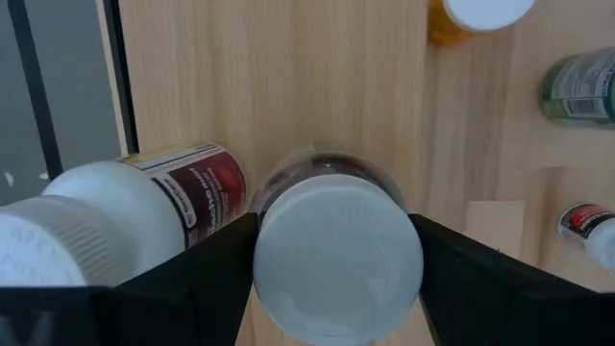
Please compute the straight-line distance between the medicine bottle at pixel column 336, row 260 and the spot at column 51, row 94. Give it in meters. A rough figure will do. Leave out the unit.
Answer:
1.47
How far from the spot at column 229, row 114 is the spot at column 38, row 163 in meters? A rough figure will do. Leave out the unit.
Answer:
1.42
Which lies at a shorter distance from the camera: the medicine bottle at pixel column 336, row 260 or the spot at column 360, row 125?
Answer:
medicine bottle at pixel column 336, row 260
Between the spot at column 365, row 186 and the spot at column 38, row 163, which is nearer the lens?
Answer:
spot at column 365, row 186
